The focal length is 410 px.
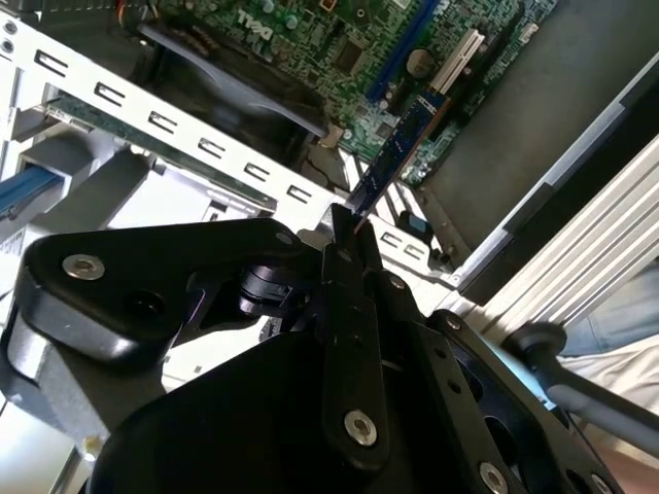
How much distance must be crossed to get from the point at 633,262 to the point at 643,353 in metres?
0.460

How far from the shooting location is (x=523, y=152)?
0.863ft

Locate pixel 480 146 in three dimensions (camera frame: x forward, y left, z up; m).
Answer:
(0.309, -0.116, 0.076)

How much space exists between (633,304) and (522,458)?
86.3 cm

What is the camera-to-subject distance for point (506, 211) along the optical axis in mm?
255

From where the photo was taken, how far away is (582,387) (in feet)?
1.458

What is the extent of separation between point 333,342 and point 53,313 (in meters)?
0.048

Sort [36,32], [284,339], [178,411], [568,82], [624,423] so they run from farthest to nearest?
[624,423]
[568,82]
[36,32]
[284,339]
[178,411]

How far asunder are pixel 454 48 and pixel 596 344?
0.749 meters

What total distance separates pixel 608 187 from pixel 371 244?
1.188ft

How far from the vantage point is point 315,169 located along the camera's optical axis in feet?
0.743

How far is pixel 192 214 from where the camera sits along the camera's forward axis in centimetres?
37.7

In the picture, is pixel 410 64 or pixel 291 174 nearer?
pixel 291 174

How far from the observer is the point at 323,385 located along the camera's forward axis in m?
0.067

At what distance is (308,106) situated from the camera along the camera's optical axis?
22.1 cm

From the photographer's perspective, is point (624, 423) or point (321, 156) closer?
point (321, 156)

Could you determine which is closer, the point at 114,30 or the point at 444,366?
the point at 444,366

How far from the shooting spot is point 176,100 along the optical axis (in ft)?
0.588

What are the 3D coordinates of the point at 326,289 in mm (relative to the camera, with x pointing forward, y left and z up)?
(97, 0, -10)

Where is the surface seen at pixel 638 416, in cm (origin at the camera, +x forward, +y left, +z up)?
(42.0, -32.4, -17.7)

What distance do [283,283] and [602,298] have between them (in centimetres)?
50.3

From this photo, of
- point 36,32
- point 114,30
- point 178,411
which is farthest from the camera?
point 114,30

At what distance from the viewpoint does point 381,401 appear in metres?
0.070
